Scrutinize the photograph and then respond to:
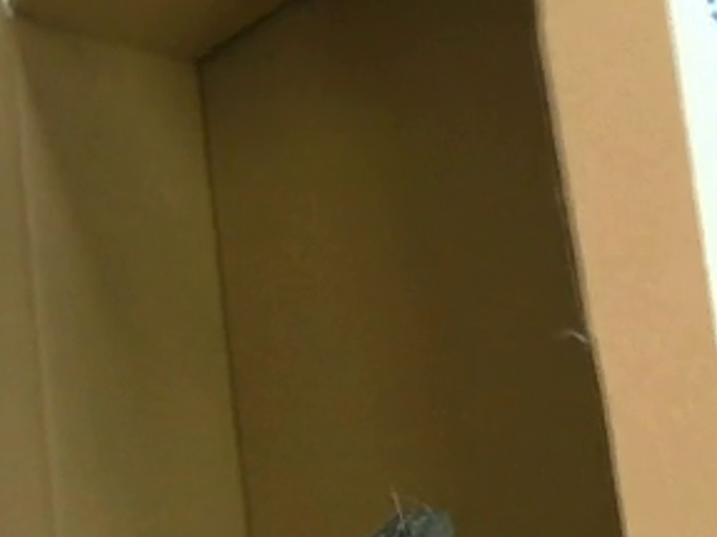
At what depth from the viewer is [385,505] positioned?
309 millimetres

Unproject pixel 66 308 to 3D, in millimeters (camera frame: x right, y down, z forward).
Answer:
(-81, 13, 340)

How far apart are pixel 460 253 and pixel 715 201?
8.14 inches

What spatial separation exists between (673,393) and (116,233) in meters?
0.203

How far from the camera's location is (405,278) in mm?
308

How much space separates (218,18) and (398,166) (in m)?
0.083

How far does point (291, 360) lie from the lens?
0.345 metres

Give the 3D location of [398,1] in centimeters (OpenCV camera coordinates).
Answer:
(1.3, -7.3, 31.5)

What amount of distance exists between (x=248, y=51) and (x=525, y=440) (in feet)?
0.529

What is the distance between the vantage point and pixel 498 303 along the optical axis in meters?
0.282

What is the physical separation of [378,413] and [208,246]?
93 mm

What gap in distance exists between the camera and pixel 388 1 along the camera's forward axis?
1.044ft

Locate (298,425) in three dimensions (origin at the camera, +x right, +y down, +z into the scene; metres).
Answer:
(-0.017, 0.048, 0.341)

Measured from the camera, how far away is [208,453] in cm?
35.7

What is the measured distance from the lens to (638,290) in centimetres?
20.5

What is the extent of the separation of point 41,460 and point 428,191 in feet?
0.430

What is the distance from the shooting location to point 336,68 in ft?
1.093

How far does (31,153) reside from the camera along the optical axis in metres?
0.345
